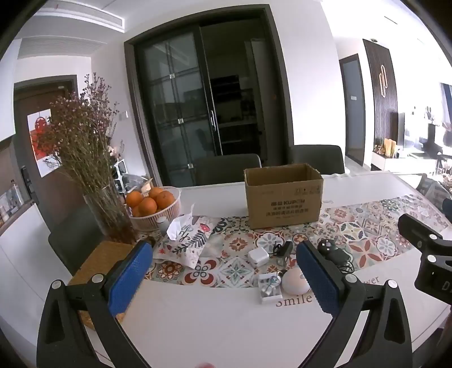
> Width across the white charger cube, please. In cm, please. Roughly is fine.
5 centimetres
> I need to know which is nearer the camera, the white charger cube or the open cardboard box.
The white charger cube
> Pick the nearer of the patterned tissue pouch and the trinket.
The trinket
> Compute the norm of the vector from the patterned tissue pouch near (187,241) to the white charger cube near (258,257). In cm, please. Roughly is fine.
19 centimetres
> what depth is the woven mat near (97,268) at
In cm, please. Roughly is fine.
34 centimetres
